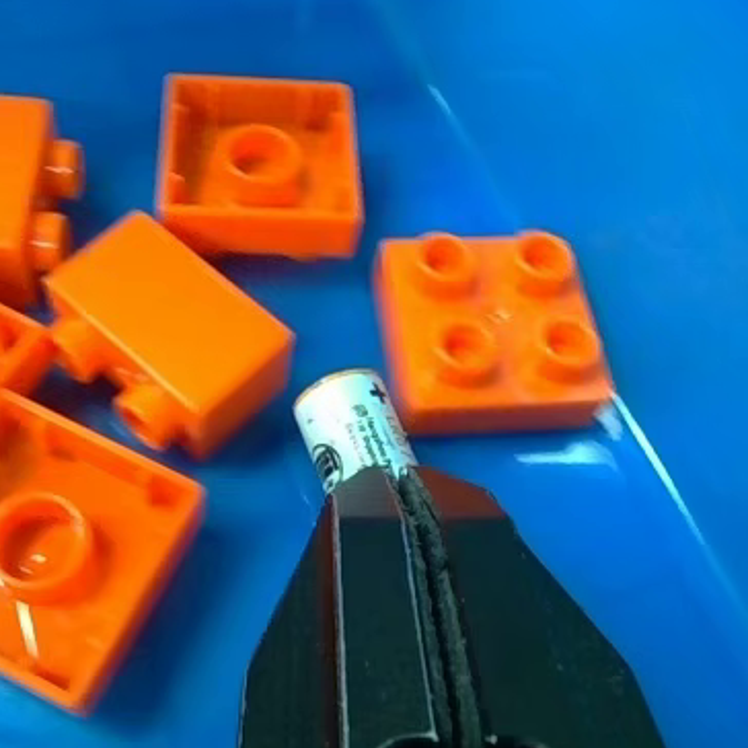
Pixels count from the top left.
Input: Moving the orange brick at x=492, y=338 toward the battery: is that a move to the left or to the right in this view?
Output: Left.
Input: Robot gripper fingers open to 14 mm: is the orange brick at x=492, y=338 narrow enough to fit between them?
Output: Nope.
